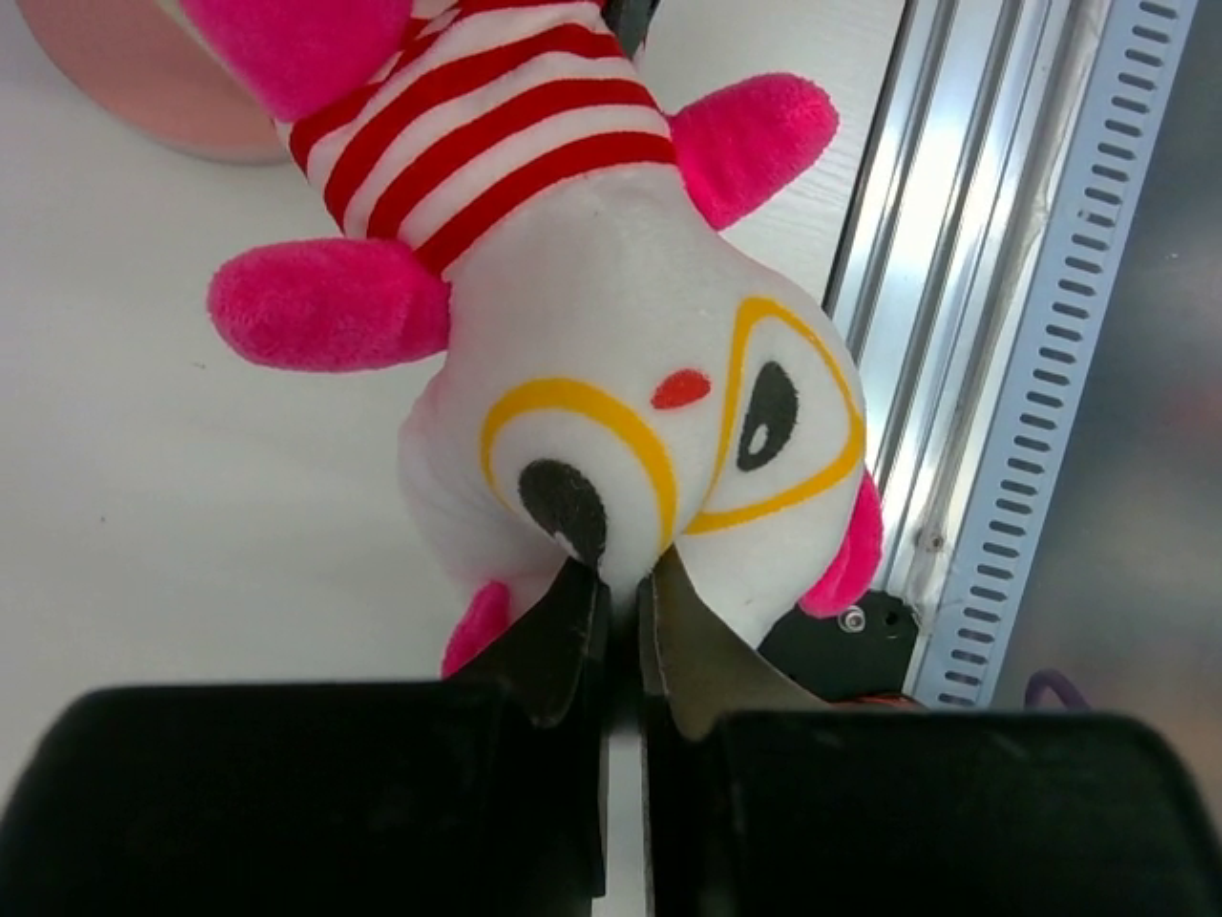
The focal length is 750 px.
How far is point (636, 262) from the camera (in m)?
0.124
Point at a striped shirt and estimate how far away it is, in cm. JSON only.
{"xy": [506, 100], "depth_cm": 13.3}
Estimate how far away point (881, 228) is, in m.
0.350
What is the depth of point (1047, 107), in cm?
34.8
